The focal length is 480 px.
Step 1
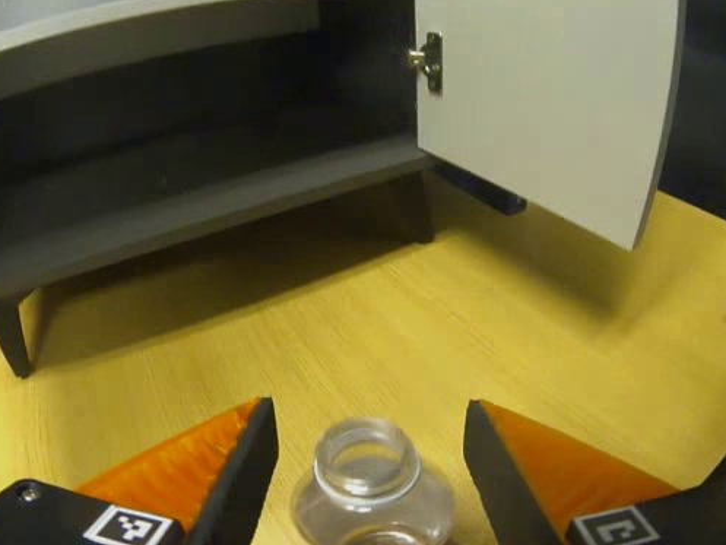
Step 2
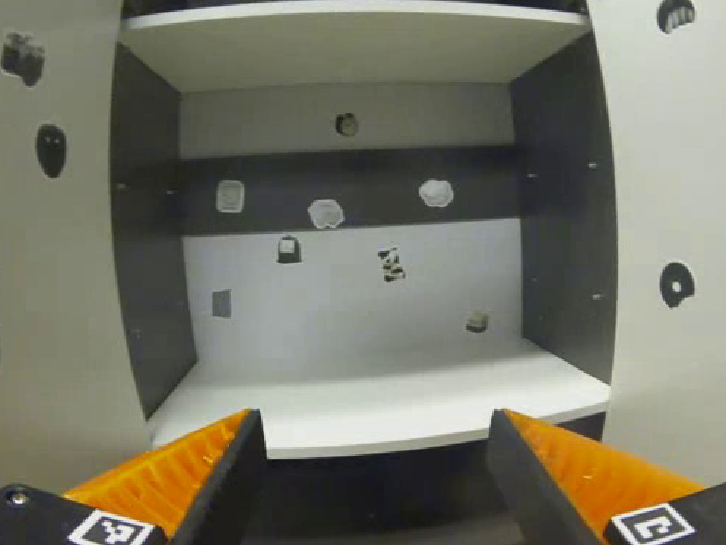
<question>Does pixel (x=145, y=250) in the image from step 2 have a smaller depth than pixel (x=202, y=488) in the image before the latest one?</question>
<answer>nope</answer>
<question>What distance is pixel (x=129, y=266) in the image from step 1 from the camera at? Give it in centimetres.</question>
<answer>46.8 centimeters</answer>
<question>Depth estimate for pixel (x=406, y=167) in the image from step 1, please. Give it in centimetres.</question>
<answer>40.1 centimeters</answer>
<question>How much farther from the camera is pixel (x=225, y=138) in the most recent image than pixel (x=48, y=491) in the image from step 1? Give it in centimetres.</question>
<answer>53.0 centimeters</answer>
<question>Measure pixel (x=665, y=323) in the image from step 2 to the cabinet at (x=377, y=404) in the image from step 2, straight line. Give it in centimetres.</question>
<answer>31.4 centimeters</answer>
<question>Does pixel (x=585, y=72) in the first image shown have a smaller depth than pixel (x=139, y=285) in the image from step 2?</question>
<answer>yep</answer>
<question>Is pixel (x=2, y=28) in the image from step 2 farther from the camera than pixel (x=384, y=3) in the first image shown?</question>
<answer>nope</answer>
